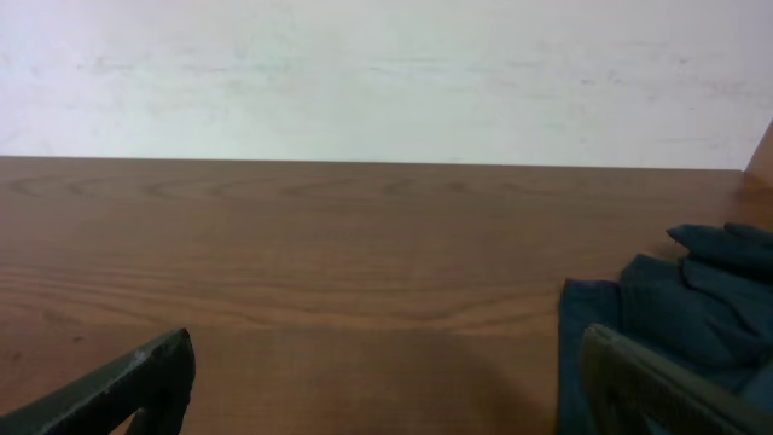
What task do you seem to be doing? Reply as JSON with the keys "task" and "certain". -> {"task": "handling a piece of cloth, perhaps picking it up or folding it", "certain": false}
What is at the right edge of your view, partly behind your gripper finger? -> Crumpled dark blue fabric
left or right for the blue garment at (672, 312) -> right
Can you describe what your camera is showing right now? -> I see a brown wood-grain surface with a pale, whitish wall or panel behind it. A crumpled piece of dark blue fabric lies on the right side. Two dark gripper fingers reach in from the lower left and lower right corners.
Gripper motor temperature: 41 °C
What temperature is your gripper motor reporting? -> 41 °C
